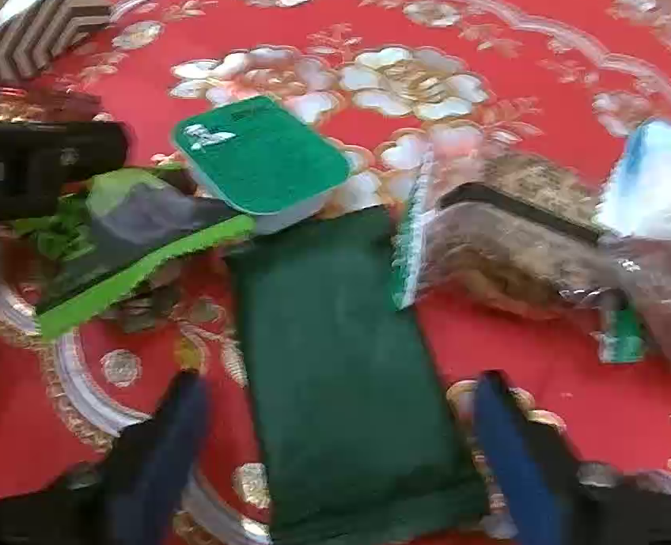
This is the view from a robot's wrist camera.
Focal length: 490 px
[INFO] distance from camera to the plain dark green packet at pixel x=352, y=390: 11.9 cm
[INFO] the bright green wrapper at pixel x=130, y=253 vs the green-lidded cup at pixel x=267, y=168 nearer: the bright green wrapper
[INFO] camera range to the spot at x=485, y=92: 18.8 cm
